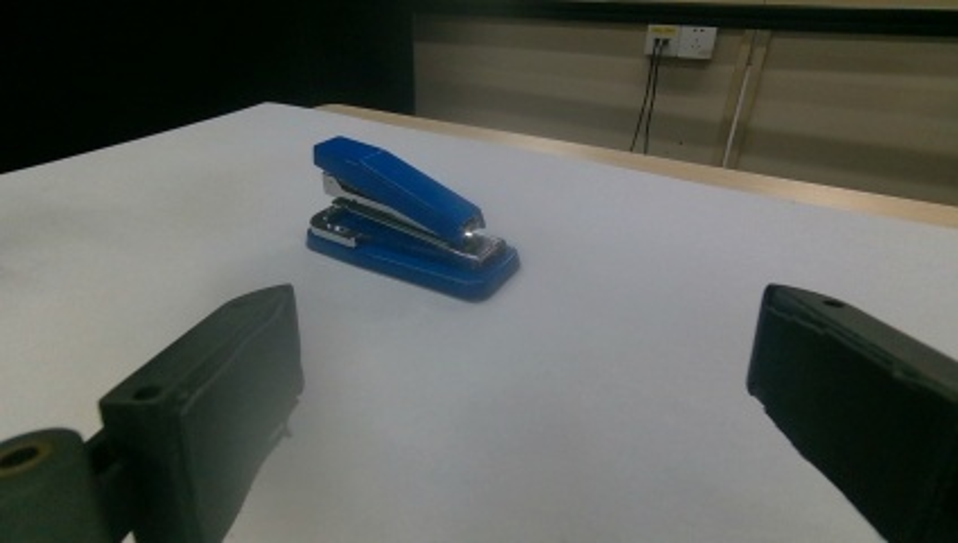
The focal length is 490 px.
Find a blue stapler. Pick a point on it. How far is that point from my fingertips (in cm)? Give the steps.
Where the fingertips would meet: pixel (516, 308), depth ≈ 11.2 cm
Blue stapler: pixel (401, 227), depth ≈ 28.2 cm
Forward = object depth − fingertip depth = 28.2 − 11.2 = 17.0 cm
Right of the fingertips ≈ -5.3 cm
Down from the fingertips ≈ -3.4 cm
Straight-line distance = √(forward² + right² + down²) = √(17.0² + (-5.3)² + (-3.4)²) = 18.1 cm
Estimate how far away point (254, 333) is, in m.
0.074
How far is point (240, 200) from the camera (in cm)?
37.6
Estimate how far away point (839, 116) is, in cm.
120.8
